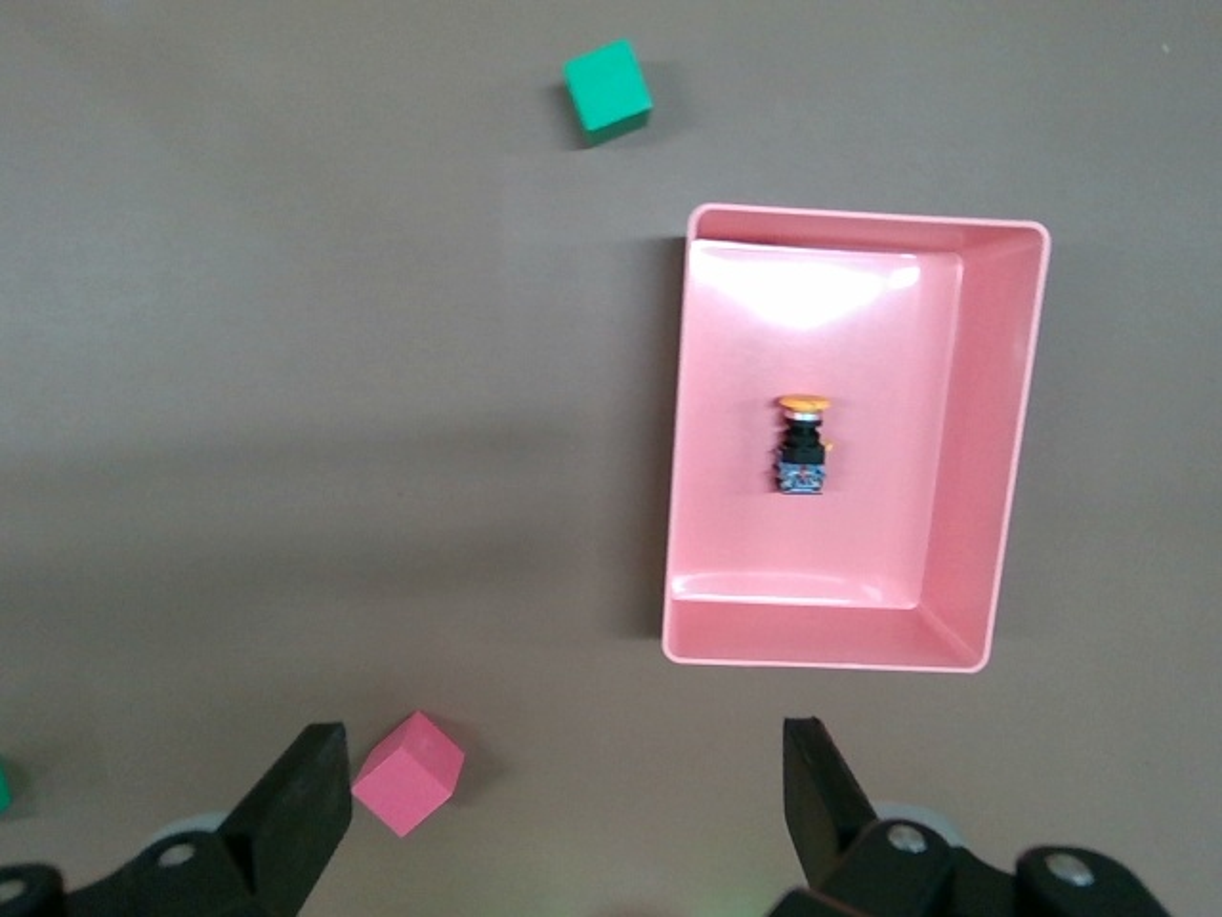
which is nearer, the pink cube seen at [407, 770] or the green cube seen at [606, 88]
green cube
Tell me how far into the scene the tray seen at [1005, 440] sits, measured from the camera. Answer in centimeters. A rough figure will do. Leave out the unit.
53
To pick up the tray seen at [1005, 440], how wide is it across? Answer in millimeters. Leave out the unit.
252
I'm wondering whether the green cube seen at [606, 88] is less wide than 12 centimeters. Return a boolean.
True
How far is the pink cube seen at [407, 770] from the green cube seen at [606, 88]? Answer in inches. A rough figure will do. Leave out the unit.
21
